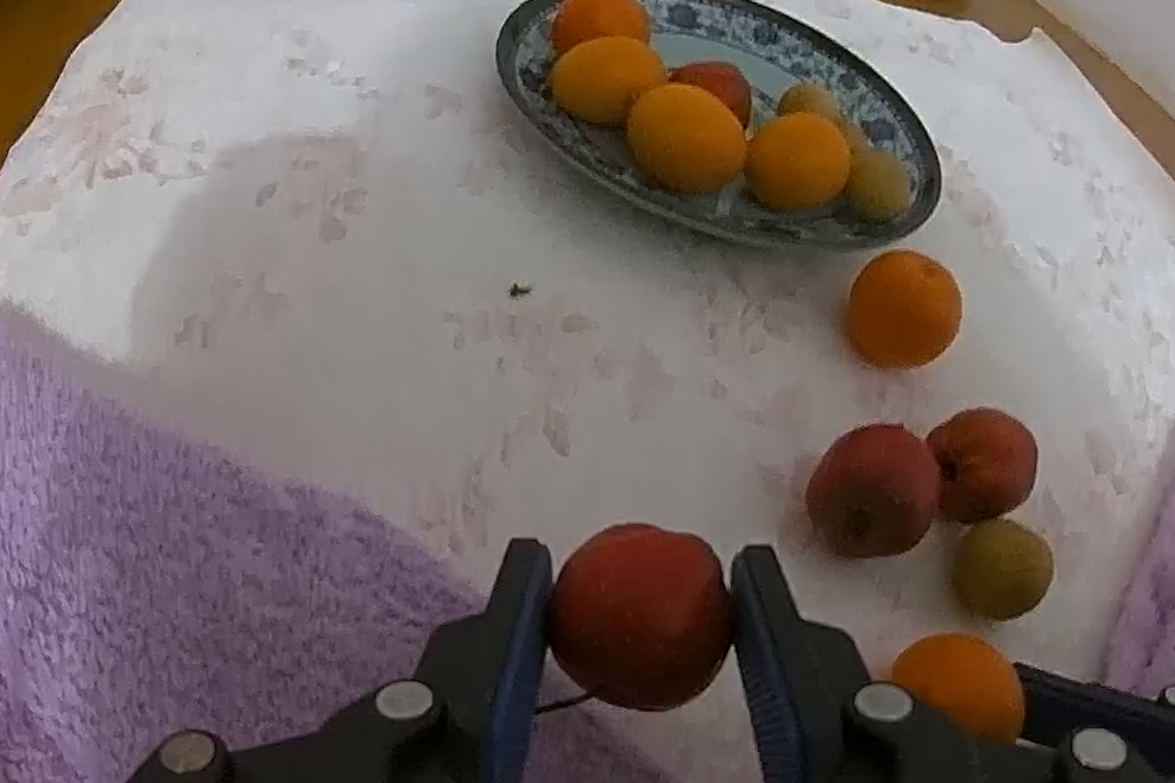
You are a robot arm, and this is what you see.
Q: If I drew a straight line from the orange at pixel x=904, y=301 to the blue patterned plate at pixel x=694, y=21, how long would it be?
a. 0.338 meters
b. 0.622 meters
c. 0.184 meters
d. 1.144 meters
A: c
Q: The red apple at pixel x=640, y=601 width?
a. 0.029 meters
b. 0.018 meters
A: a
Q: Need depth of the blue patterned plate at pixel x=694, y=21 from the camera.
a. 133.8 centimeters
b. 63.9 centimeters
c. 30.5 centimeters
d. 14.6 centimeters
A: c
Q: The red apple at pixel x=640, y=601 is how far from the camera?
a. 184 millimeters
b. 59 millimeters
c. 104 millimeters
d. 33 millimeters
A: c
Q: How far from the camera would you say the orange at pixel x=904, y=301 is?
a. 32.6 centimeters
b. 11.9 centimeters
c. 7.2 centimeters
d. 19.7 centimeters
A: d
